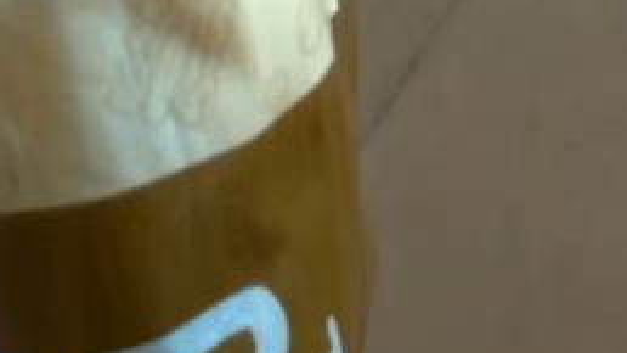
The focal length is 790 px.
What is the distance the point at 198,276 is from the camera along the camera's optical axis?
0.057m

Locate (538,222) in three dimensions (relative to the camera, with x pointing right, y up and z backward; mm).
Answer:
(65, -14, -237)

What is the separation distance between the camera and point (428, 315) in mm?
249

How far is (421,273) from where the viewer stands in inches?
9.54

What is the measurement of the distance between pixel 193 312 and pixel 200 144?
12 millimetres

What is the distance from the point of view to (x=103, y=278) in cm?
5.4

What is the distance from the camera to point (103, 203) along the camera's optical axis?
53 millimetres

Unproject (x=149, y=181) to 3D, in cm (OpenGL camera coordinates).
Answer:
(-1.1, 0.0, -5.4)

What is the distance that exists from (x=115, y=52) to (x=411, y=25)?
0.162 meters

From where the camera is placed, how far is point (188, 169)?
0.055 metres

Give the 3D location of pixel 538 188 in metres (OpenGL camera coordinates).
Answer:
(0.064, -0.004, -0.232)

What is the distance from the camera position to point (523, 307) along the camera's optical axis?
0.251m

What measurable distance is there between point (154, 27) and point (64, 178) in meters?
0.012

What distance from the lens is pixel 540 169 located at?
229 mm

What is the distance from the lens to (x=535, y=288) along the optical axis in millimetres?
248
